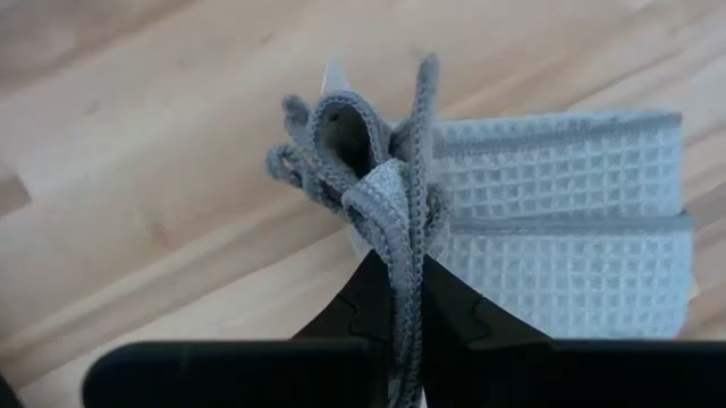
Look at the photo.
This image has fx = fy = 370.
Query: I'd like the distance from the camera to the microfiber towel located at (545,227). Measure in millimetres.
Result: The camera is separated from the microfiber towel located at (545,227) by 159 millimeters.
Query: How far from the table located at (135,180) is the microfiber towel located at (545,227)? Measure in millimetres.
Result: From the microfiber towel located at (545,227) to the table located at (135,180) it is 178 millimeters.
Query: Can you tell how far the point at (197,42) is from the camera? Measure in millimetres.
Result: From where the picture was taken, the point at (197,42) is about 154 millimeters away.
